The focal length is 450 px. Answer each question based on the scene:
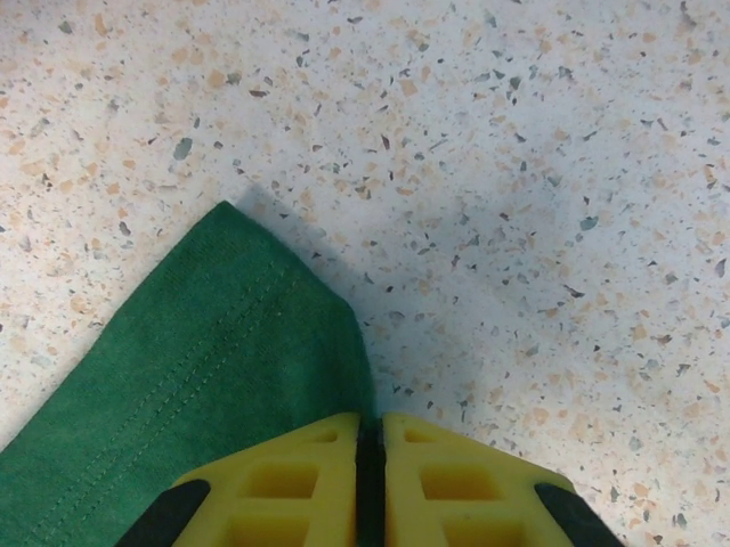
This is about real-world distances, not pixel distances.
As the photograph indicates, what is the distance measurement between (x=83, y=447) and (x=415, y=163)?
0.098m

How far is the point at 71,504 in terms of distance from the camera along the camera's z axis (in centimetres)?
9.7

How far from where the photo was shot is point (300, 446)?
0.074m

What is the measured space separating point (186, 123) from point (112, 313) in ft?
0.153

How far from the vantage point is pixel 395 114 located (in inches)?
4.04

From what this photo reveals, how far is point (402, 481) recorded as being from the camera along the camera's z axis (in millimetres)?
63

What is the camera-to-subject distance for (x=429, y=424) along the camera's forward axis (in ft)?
0.271

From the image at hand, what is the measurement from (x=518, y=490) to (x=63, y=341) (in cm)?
9.9

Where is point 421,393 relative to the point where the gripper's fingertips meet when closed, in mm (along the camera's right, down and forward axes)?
(12, -6, 9)

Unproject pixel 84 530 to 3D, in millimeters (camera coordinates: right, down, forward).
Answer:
(-62, 57, 97)

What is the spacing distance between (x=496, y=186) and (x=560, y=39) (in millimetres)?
39

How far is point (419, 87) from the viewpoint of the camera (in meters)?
0.103

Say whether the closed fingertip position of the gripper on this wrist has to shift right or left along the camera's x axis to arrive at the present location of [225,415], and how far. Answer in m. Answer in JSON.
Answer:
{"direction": "left", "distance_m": 0.032}

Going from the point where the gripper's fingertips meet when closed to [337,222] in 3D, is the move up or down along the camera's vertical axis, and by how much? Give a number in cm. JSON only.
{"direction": "up", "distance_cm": 4.6}

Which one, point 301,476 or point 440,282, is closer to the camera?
point 301,476

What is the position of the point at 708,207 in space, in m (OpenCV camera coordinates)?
(0.082, -0.015, 0.104)

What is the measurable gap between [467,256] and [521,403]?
0.119ft

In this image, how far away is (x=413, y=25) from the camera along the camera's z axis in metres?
0.103

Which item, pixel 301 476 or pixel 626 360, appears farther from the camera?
pixel 626 360

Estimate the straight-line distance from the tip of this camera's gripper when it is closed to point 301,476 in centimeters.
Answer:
2.5

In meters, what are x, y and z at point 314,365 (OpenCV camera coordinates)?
(-0.011, 0.020, 0.099)

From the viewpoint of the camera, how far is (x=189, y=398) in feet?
0.321

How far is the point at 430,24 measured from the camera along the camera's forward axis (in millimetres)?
103

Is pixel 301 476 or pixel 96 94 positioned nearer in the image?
pixel 301 476

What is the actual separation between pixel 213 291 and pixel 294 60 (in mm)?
56
